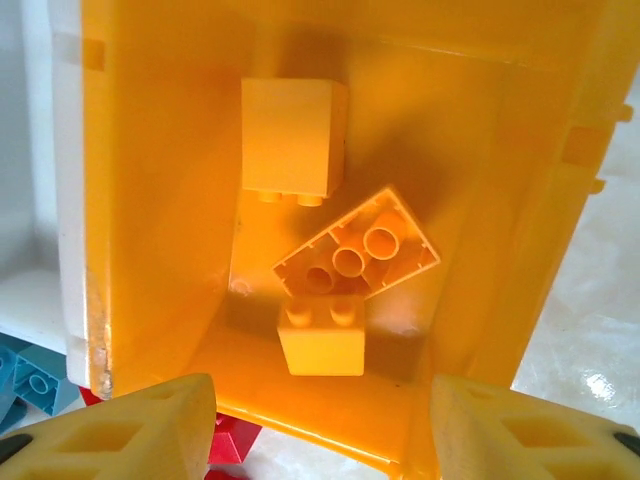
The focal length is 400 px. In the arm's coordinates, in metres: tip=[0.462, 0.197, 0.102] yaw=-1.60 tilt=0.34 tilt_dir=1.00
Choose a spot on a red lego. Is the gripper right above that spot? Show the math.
Red lego: at (234, 435)
Where the gripper would land: (366, 299)
Offset right in the image ≈ -0.062 m
Offset up in the image ≈ -0.080 m
Image right, in the arm's axes = (cos(yaw), sin(yaw)) = (cos(-1.60), sin(-1.60)) = (-0.029, -1.000)
Image up, in the arm's axes = (-sin(yaw), cos(yaw)) = (1.000, -0.029)
Move = offset right × image right + offset up × image up = -0.062 × (-0.029, -1.000) + (-0.080) × (1.000, -0.029) = (-0.078, 0.064) m
Goal = tip + move = (0.462, 0.197) + (-0.078, 0.064) = (0.384, 0.261) m
Length of the move = √((-0.078)² + 0.064²) = 0.101 m
Lined up (within 0.02 m)? 0.101 ≥ 0.02, so no
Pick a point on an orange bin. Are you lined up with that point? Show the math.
Orange bin: at (487, 104)
Where the gripper would land: (366, 299)
Offset right in the image ≈ 0.038 m
Offset up in the image ≈ 0.070 m
Image right, in the arm's axes = (cos(yaw), sin(yaw)) = (cos(-1.60), sin(-1.60)) = (-0.029, -1.000)
Image up, in the arm's axes = (-sin(yaw), cos(yaw)) = (1.000, -0.029)
Move = offset right × image right + offset up × image up = 0.038 × (-0.029, -1.000) + 0.070 × (1.000, -0.029) = (0.069, -0.040) m
Goal = tip + move = (0.462, 0.197) + (0.069, -0.040) = (0.531, 0.157) m
Length of the move = √(0.069² + (-0.040)²) = 0.080 m
Lined up (within 0.02 m)? 0.080 ≥ 0.02, so no
